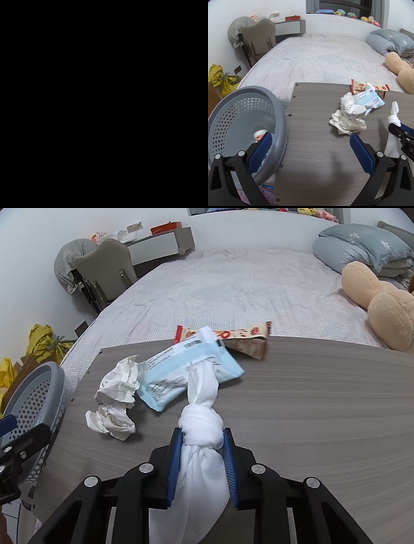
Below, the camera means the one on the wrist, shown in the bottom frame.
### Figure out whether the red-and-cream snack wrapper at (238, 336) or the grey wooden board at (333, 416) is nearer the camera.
grey wooden board

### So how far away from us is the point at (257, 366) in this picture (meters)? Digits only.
0.20

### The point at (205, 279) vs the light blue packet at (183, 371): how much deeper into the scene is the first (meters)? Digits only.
0.55

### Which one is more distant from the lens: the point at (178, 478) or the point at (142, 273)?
point at (142, 273)

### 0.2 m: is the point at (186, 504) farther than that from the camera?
No.

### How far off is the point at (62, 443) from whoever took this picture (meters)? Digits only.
0.17

